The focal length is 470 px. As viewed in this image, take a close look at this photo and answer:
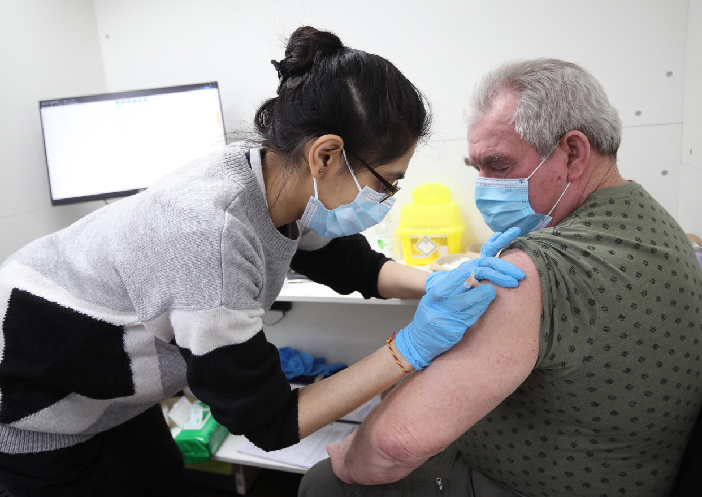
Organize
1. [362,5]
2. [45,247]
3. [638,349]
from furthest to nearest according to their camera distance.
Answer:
[362,5]
[45,247]
[638,349]

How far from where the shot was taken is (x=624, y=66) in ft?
5.89

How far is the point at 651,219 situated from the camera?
948 millimetres

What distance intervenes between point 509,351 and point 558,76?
617 mm

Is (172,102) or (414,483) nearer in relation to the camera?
(414,483)

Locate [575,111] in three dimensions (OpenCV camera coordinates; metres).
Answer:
(0.49, -0.30, 1.01)

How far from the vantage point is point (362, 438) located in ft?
3.48

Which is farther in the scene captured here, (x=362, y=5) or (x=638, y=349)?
(x=362, y=5)

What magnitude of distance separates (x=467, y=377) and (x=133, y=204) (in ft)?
2.50

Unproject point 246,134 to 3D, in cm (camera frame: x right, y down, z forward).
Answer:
(-25, -27, 111)

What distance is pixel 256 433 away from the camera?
909 millimetres

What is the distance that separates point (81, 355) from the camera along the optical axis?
3.05 ft

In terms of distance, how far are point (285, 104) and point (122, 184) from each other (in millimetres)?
1511

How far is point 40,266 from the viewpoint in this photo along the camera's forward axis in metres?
0.99

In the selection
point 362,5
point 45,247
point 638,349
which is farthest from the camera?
point 362,5

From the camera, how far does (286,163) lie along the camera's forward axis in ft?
3.30

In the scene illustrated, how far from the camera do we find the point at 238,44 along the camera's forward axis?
7.30 ft

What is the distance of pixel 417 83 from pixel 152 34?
4.51 ft

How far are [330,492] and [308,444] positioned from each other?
0.91m

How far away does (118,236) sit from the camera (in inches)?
36.2

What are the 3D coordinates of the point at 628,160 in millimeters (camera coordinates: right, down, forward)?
(1120, -354, 1879)

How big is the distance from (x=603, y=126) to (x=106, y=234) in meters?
1.08
